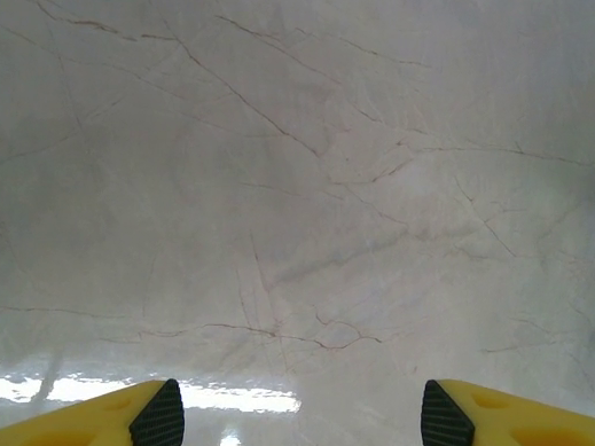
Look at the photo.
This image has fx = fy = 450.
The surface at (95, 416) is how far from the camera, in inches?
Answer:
2.8
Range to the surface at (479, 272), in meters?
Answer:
0.213
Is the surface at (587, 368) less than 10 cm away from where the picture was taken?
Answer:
No.
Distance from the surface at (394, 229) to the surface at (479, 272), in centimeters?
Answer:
5.8
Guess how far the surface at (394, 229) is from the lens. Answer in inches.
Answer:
7.3
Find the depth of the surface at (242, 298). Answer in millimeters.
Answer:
157
